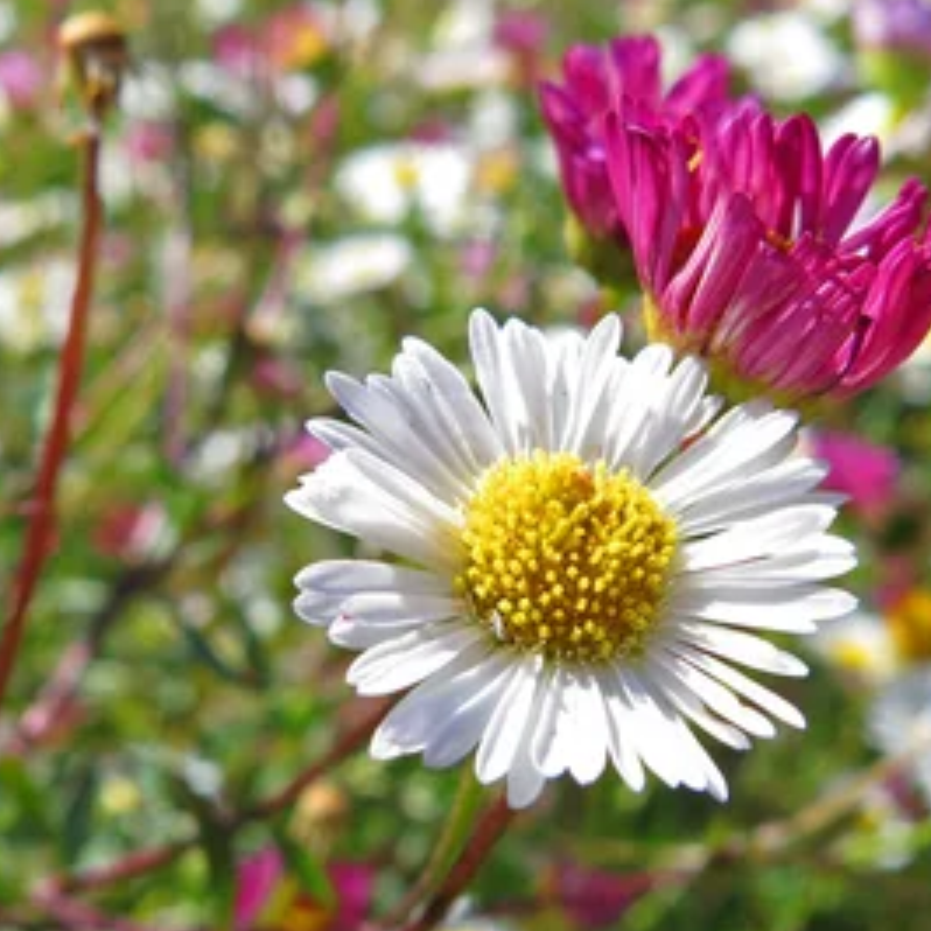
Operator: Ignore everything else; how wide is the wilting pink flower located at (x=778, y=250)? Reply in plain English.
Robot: 13 millimeters or so.
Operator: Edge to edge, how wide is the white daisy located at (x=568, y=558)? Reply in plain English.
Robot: About 20 millimeters across.
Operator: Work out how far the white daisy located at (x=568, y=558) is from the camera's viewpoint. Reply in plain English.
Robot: Roughly 89 millimeters from the viewpoint.
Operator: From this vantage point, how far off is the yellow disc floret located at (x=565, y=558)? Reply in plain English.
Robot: Looks like 89 millimeters.
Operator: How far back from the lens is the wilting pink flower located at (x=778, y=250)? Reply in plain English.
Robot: I'd estimate 86 millimeters.
